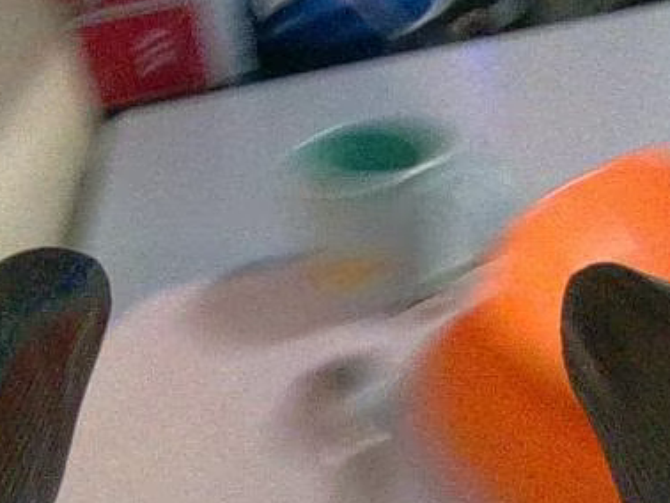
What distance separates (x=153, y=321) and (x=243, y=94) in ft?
1.28

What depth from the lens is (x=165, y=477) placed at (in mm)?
287

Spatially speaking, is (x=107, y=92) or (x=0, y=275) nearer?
(x=0, y=275)

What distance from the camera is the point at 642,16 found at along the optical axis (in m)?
0.77

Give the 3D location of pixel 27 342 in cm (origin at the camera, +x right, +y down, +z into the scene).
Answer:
(-3.1, 0.9, 7.0)

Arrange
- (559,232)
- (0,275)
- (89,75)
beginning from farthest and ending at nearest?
(89,75), (559,232), (0,275)

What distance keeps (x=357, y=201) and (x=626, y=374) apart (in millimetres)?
231

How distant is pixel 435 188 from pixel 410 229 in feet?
0.07

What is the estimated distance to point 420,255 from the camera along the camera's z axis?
0.33 meters

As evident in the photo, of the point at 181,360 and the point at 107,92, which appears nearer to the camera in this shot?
the point at 181,360

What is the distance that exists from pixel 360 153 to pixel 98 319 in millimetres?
272

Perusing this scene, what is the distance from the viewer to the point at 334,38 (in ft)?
2.63

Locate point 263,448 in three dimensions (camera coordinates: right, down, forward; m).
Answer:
(-0.029, 0.079, 0.293)

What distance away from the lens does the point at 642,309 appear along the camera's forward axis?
0.286ft

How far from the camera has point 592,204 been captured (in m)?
0.31

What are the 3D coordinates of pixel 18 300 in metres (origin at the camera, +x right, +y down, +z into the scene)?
(-0.034, 0.005, 0.074)

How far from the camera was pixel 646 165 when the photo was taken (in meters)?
0.32

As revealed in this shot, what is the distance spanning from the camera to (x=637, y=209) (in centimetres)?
30.9

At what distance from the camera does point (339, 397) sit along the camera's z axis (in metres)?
0.31

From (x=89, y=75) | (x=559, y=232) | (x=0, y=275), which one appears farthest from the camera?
(x=89, y=75)

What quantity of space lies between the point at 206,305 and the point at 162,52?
1.444 ft

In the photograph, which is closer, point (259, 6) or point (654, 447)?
point (654, 447)

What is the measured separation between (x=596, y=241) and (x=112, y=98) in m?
0.59
